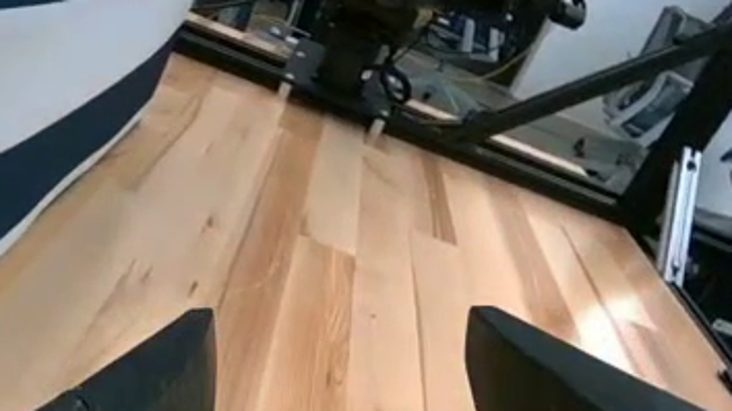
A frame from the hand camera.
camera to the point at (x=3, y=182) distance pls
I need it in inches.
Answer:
10.5 inches
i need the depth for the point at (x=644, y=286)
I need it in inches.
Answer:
27.1 inches
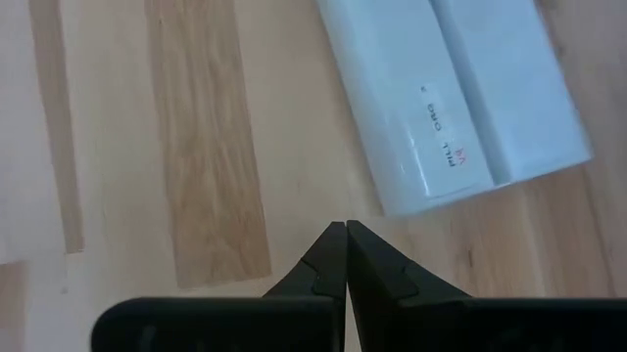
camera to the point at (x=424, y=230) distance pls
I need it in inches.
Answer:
6.2 inches
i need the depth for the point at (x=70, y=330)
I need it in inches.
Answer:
5.9 inches
